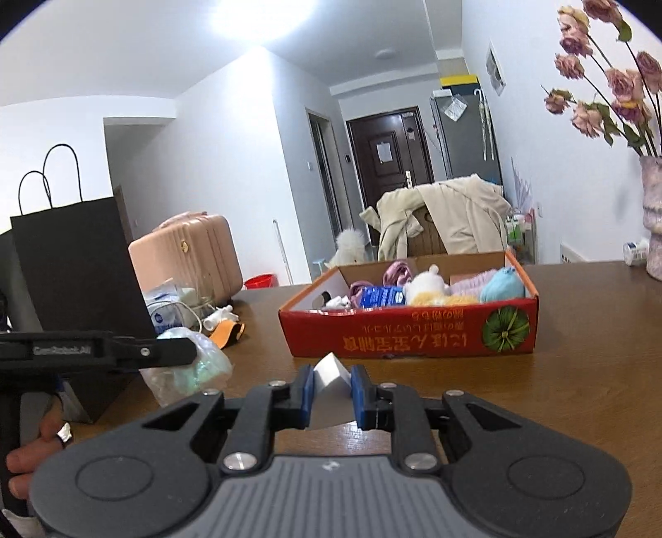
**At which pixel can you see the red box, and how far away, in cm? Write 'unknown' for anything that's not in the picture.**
(410, 335), 34.9 centimeters

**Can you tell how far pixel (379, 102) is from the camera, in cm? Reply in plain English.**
Pixel (379, 102) appears at a camera distance of 397.7 centimeters.

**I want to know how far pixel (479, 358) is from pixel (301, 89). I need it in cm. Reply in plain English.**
Measured point to point, pixel (479, 358) and pixel (301, 89) are 379.5 centimeters apart.

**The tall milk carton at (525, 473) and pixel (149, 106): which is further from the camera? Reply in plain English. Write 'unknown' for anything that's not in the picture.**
unknown

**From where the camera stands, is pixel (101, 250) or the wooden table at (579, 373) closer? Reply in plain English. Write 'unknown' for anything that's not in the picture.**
For pixel (101, 250) versus the wooden table at (579, 373), closer to the camera is the wooden table at (579, 373).

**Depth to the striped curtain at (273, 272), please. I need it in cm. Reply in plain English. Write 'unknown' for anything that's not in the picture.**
unknown

